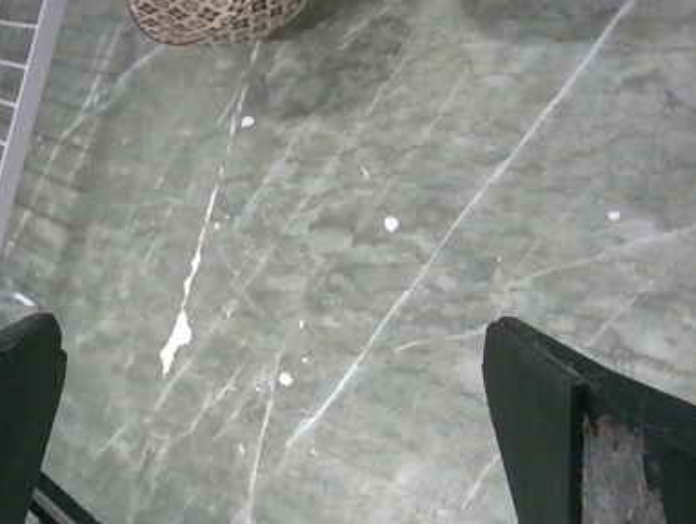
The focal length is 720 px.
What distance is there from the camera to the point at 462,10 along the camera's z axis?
32.3 centimetres

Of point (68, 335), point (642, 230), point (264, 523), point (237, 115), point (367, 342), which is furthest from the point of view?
point (68, 335)

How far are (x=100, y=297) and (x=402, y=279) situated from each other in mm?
218

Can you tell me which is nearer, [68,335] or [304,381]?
[304,381]

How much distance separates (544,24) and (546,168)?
62mm

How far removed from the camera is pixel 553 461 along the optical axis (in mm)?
116

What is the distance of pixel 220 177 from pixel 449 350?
16.7cm

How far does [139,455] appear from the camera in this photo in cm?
41.0

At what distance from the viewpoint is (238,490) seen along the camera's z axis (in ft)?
1.20

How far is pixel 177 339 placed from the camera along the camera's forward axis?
40.2 centimetres

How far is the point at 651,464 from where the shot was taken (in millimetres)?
86

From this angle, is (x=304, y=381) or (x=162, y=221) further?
(x=162, y=221)

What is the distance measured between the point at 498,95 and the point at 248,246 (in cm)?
15.1

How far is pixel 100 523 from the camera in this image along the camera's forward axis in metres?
0.42

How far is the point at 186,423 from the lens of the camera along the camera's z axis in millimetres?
392

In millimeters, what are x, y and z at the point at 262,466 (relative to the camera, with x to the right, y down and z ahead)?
(-43, 102, 359)

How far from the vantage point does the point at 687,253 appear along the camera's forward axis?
263 millimetres

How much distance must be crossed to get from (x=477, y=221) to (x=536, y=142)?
4.0cm

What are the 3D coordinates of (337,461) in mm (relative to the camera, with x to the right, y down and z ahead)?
(-6, 92, 335)

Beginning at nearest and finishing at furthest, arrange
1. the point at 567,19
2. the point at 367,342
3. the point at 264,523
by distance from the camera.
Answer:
1. the point at 567,19
2. the point at 367,342
3. the point at 264,523

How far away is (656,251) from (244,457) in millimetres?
219

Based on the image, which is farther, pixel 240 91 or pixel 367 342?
pixel 240 91

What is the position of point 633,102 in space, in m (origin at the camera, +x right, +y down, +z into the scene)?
(0.109, -0.061, 0.279)
